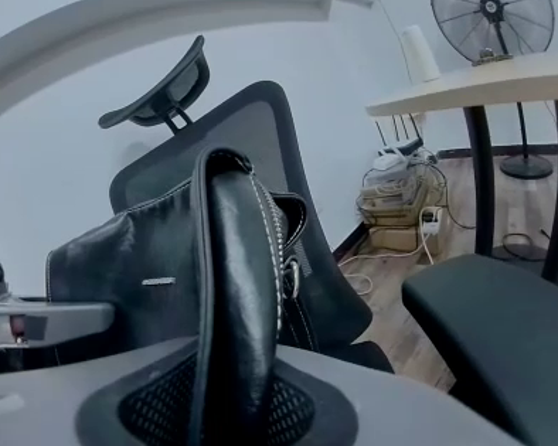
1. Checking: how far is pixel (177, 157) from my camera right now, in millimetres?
501 millimetres
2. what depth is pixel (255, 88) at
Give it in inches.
17.8 inches
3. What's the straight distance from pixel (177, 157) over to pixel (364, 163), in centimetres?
115.3 centimetres
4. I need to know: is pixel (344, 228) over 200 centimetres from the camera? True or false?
False
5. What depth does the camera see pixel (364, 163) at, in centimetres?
131.9 centimetres
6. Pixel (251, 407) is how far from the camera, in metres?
0.077 metres
